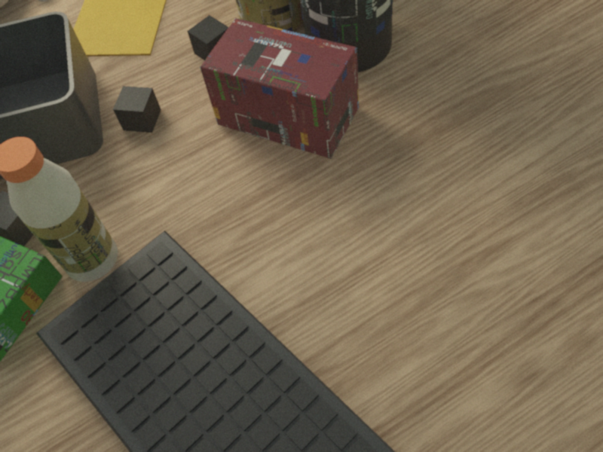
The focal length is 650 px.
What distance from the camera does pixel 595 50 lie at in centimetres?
63.4

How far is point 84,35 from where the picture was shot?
2.351 ft

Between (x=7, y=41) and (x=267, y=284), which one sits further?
(x=7, y=41)

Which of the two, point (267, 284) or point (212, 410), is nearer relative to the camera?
point (212, 410)

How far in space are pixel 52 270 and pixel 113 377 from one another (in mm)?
115

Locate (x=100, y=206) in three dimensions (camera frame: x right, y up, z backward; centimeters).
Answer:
(-18.2, 1.7, -59.2)

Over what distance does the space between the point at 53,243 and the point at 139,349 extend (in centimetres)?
10.3

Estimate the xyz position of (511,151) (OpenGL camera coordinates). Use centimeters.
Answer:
(18.6, 6.6, -57.9)

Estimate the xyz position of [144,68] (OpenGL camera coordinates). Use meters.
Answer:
(-0.164, 0.164, -0.683)

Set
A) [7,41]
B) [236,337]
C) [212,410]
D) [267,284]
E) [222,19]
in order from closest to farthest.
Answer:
[212,410] < [236,337] < [267,284] < [7,41] < [222,19]

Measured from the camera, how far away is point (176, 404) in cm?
47.1

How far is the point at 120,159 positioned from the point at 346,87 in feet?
0.736

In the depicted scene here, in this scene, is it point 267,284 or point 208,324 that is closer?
point 208,324

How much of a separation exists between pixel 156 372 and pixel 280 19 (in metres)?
0.377

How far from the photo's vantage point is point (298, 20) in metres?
0.681

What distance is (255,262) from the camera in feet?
1.785

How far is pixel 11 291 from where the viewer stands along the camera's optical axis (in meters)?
0.510

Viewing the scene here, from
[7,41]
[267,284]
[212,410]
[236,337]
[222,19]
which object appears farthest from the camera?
[222,19]

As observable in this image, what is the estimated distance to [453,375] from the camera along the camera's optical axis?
477 mm

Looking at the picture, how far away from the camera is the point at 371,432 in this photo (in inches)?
17.59

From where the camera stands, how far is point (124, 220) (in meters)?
0.581

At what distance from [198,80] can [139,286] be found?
24.4 centimetres

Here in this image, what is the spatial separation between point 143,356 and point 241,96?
238mm
